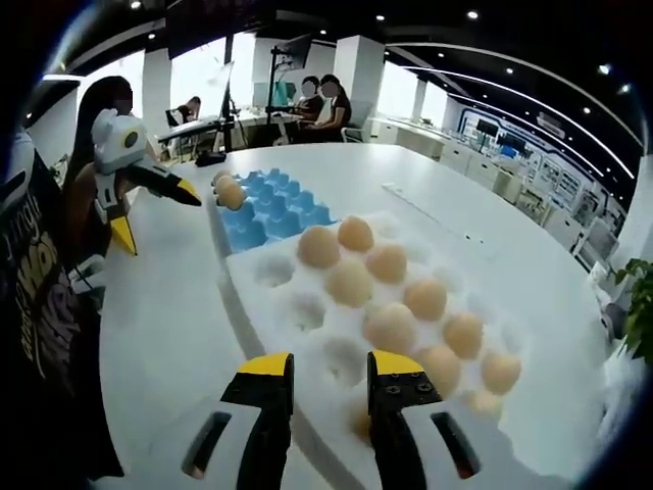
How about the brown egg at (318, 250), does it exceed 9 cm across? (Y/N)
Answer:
N
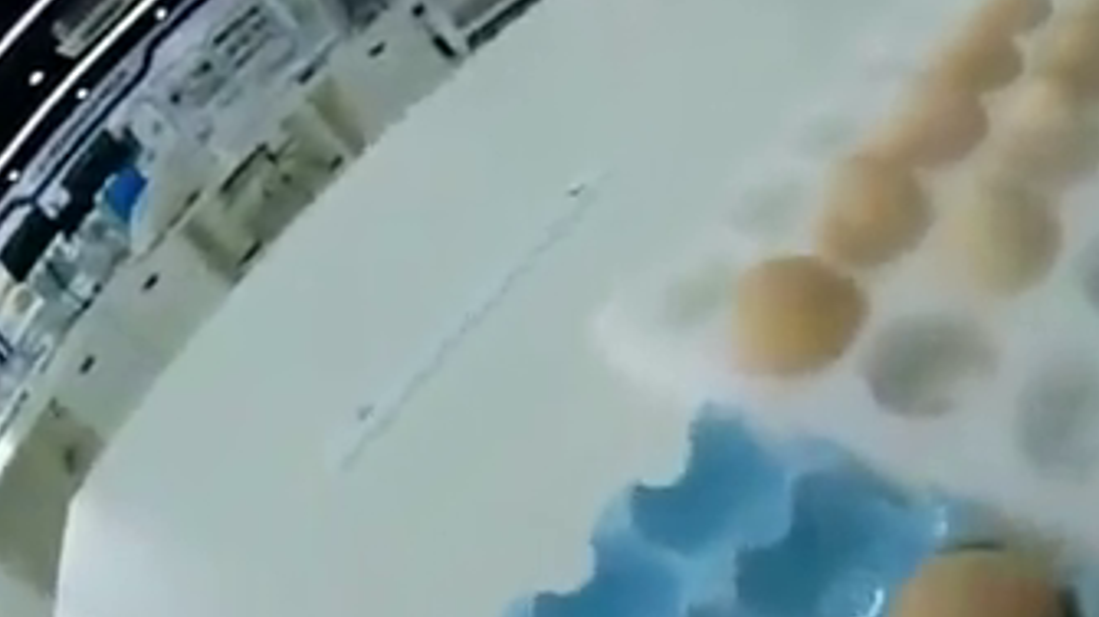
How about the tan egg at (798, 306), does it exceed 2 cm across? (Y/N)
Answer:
Y
